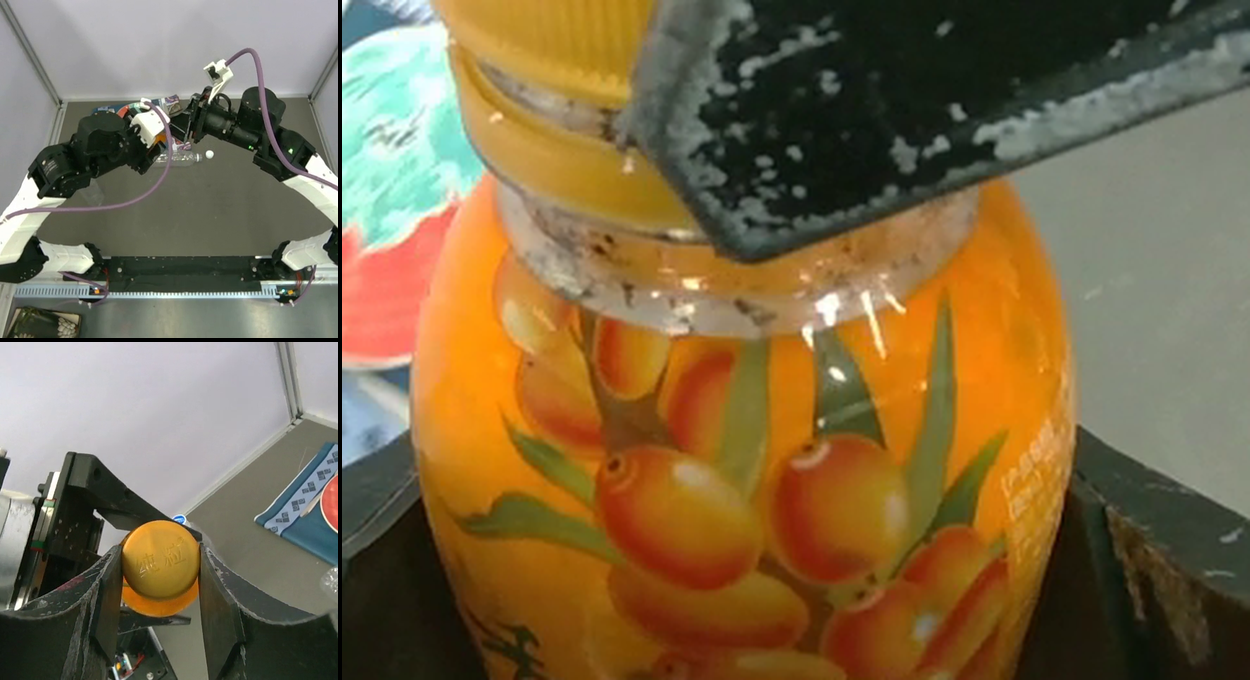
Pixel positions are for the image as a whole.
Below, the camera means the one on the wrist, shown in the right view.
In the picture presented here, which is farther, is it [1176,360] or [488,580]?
[1176,360]

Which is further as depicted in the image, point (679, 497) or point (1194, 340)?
point (1194, 340)

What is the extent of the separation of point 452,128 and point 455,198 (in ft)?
0.15

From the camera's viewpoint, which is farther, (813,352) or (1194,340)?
(1194,340)

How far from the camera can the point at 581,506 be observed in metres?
0.08

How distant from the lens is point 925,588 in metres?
0.08

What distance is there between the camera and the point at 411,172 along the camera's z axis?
24.57 inches

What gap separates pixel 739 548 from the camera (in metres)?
0.07

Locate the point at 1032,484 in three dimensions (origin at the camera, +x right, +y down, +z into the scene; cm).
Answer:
(1.9, 1.2, 8.5)

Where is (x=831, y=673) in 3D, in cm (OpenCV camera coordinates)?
(0.3, 2.6, 8.3)

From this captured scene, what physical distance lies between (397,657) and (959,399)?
0.05 m

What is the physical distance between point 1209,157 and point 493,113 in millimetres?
510

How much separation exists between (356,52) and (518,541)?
0.64m

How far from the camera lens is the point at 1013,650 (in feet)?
0.33

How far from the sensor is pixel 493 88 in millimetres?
60

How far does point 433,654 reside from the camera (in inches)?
3.76

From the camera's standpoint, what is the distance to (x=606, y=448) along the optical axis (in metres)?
0.07

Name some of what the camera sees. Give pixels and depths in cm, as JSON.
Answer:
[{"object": "squat orange bottle", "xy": [731, 466], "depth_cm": 7.3}]
